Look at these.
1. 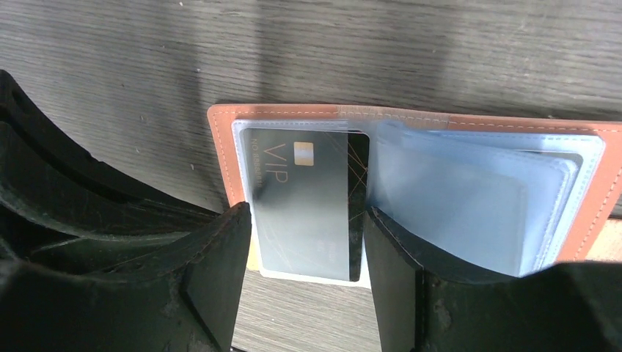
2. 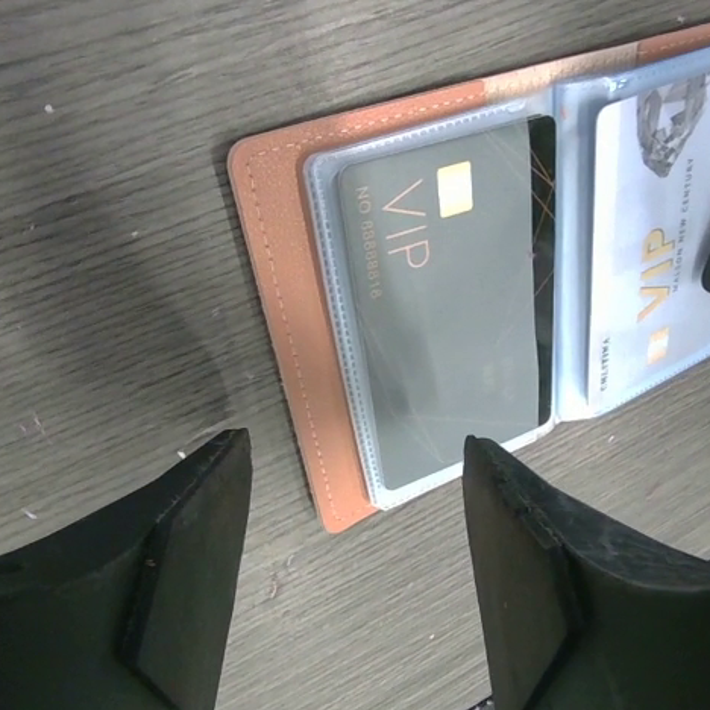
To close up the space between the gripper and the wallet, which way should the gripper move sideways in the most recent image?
Right

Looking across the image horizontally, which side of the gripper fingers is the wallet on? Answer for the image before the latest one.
Right

